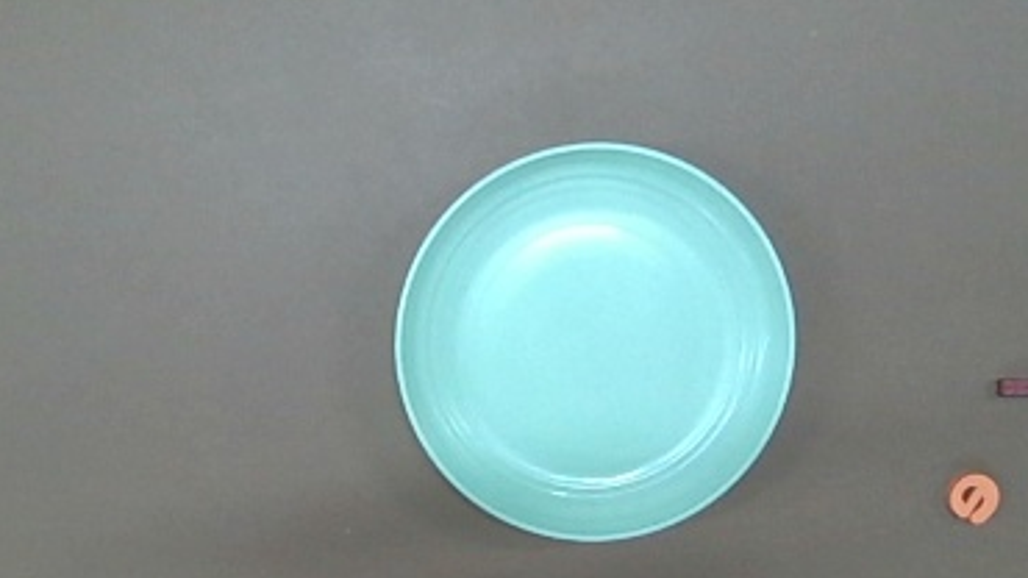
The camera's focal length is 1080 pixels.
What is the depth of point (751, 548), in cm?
57.0
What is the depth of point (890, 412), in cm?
56.0
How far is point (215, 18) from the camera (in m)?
0.533
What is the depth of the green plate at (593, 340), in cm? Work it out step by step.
True span ≈ 19.7 cm
Edge pixels: (400, 390), (789, 293)
Apparent span = √((789 − 400)² + (390 − 293)²) = 401 px
Distance = focal length × true span ÷ apparent span = 1080 × 19.7 ÷ 401 = 53.1 cm
